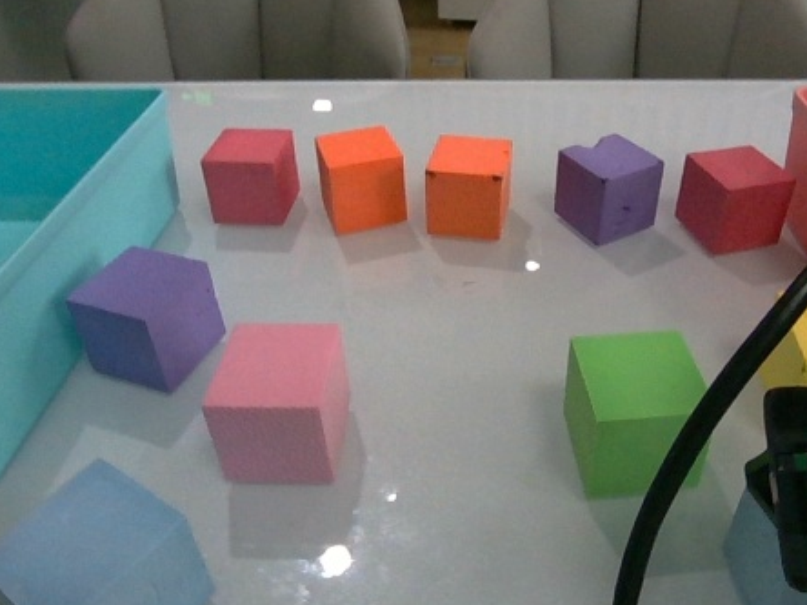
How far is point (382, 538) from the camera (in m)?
0.361
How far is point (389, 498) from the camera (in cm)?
37.8
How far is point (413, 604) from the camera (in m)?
0.332
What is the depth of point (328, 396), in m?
0.360
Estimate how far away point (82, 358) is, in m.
0.450
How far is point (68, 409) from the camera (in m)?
0.428
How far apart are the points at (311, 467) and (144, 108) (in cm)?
33.0
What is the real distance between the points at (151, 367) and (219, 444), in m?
0.092
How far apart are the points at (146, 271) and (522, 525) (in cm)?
27.0
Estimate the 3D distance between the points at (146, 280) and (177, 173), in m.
0.182
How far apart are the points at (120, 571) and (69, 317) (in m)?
0.190
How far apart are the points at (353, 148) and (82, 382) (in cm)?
26.0
